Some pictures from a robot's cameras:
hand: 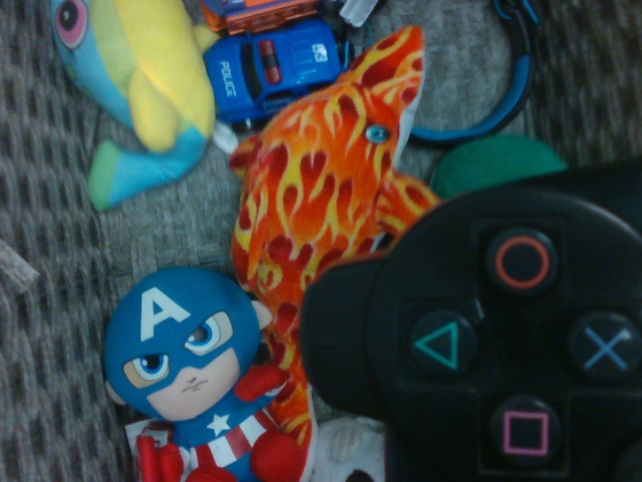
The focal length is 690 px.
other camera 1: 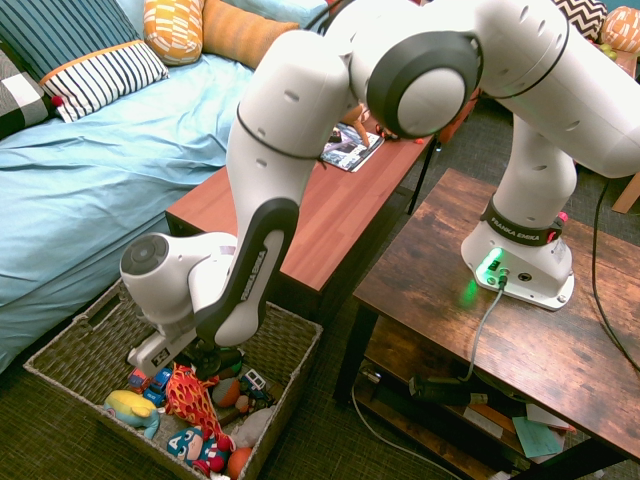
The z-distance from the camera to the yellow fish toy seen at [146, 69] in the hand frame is 17.8 inches.
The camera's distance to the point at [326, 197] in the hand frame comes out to 17.9 inches.
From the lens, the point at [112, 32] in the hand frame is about 17.5 inches away.
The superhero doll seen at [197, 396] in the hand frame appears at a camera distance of 16.7 inches.
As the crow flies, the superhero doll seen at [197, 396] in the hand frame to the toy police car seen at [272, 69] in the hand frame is 8.9 inches.
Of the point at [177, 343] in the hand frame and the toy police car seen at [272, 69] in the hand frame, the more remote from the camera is the toy police car seen at [272, 69] in the hand frame.
